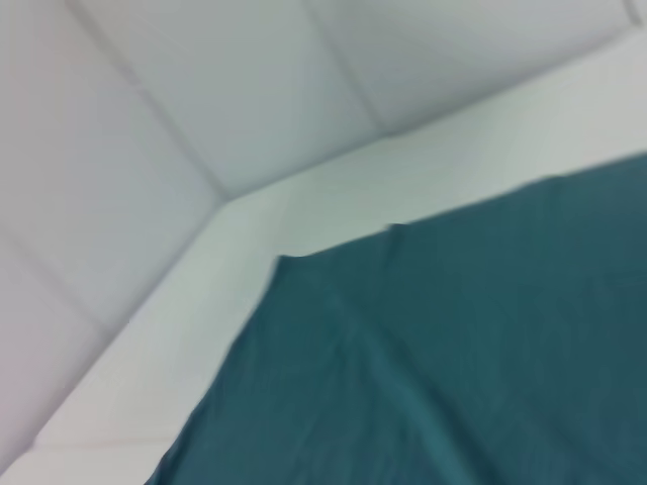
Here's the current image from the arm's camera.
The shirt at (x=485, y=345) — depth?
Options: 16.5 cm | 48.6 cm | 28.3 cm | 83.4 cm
48.6 cm

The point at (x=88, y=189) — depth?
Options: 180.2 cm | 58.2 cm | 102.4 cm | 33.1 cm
102.4 cm

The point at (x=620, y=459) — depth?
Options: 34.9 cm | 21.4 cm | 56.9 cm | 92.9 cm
34.9 cm

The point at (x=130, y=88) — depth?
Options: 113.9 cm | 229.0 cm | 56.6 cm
113.9 cm

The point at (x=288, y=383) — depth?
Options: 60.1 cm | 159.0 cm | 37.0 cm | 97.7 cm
60.1 cm

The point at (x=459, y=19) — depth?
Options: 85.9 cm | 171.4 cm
85.9 cm

